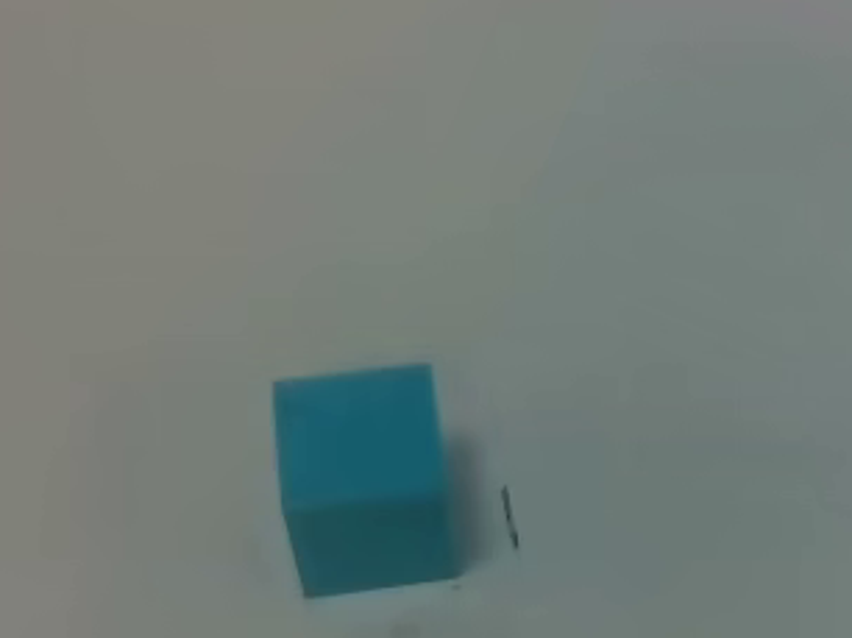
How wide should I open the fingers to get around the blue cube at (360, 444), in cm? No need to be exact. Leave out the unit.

4

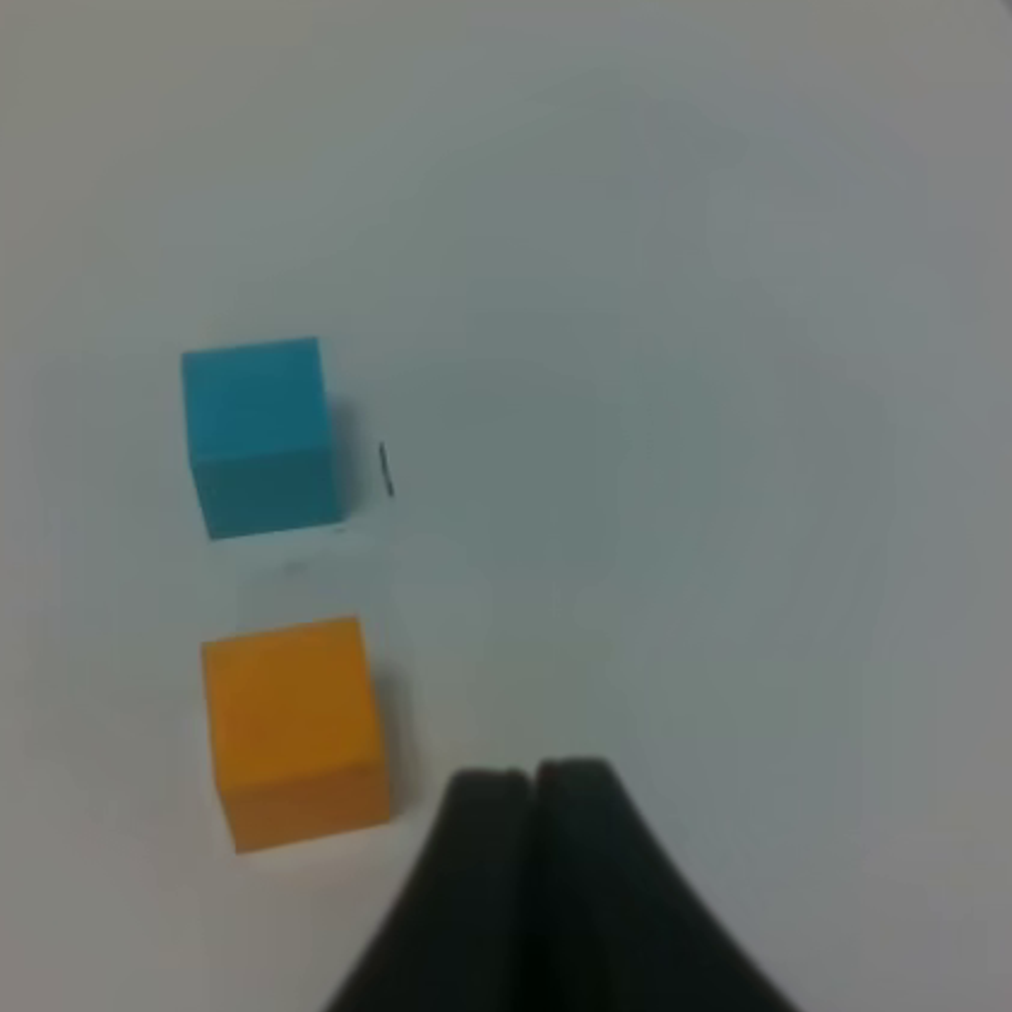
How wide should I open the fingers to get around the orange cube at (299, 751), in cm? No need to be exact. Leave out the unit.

4

